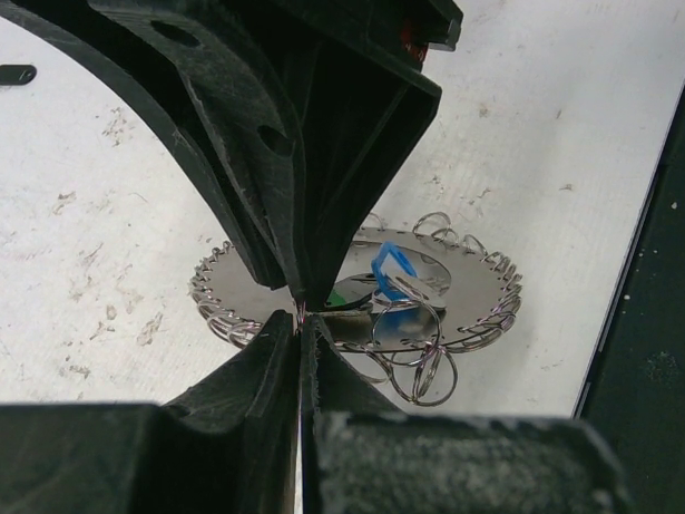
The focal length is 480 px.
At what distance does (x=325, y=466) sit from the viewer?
0.031 m

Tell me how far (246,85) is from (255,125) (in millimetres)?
15

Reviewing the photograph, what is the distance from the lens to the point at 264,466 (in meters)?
0.074

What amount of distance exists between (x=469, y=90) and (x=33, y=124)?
0.340 m

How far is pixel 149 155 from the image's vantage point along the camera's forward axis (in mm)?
342

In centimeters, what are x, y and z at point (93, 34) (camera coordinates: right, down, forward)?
(-5.1, -4.5, 9.5)

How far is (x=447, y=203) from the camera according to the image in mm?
282

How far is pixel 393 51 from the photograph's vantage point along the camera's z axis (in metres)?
0.112

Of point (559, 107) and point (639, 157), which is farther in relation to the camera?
point (559, 107)

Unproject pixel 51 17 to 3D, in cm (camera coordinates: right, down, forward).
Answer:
(-5.5, -4.6, 8.9)

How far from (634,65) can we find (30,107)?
17.52 inches

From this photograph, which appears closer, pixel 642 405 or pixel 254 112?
pixel 254 112

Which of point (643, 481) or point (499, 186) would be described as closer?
point (643, 481)

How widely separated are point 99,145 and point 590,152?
0.334 meters

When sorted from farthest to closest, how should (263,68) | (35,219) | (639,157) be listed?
(35,219) > (639,157) > (263,68)

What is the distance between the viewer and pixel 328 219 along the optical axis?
0.137m

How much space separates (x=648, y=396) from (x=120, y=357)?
279 millimetres

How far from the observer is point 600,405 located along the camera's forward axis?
22.7 centimetres

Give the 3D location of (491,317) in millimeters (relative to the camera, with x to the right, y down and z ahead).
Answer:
(55, 22, 182)

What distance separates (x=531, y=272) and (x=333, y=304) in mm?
134

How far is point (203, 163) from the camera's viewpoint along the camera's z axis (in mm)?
128

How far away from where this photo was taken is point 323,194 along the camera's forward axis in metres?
0.129

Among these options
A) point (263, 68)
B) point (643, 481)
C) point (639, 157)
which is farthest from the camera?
point (639, 157)
